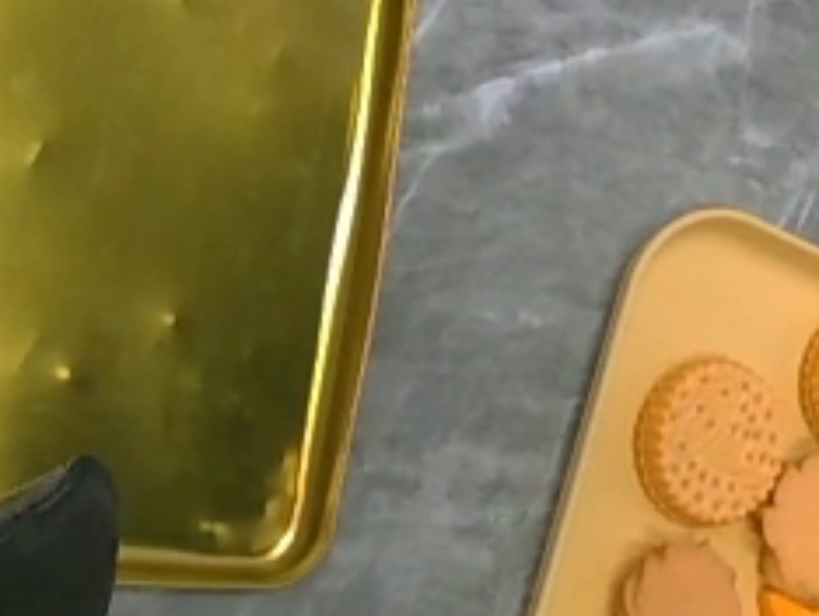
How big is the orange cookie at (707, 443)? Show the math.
Actual span: about 4.7 cm
Endpoints: (707, 358), (707, 523)
Span in pixels = 523 - 358 = 165 px
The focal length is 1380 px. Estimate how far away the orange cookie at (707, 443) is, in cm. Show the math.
Depth = focal length * actual span / span in pixels = 1380 * 4.7 / 165 = 39.3 cm
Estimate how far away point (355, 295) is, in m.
0.354
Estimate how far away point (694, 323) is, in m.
0.407
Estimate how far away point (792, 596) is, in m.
0.414
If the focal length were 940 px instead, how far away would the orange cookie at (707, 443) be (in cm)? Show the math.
Depth = focal length * actual span / span in pixels = 940 * 4.7 / 165 = 26.8 cm
